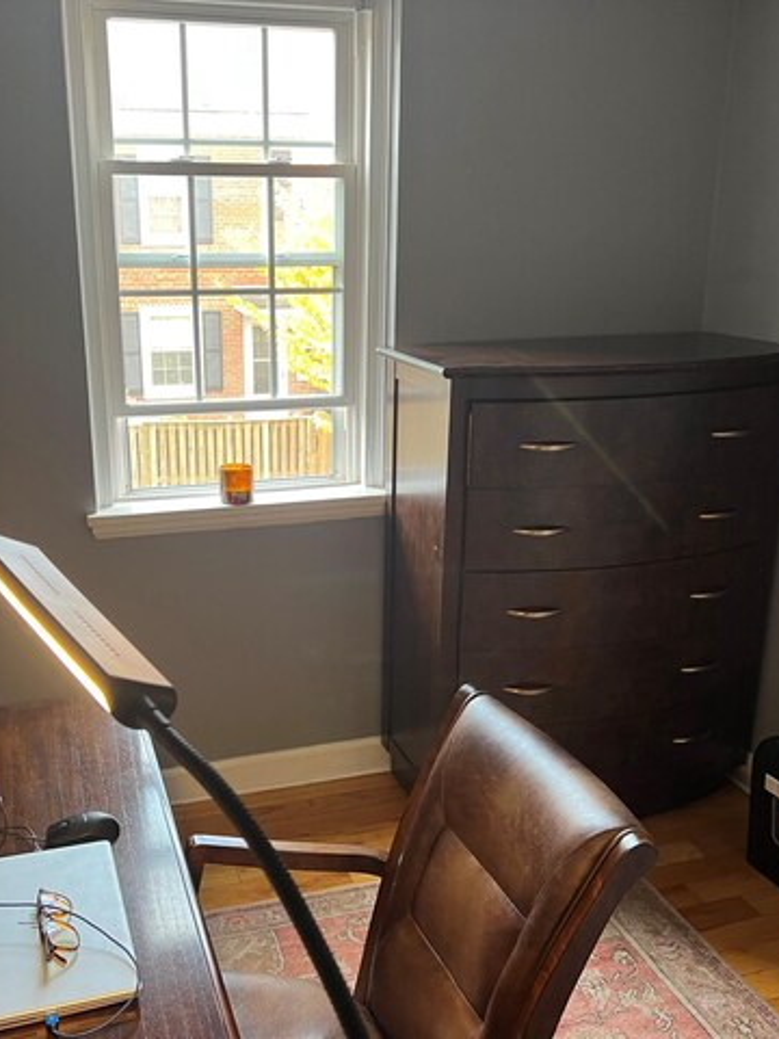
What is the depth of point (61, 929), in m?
1.187
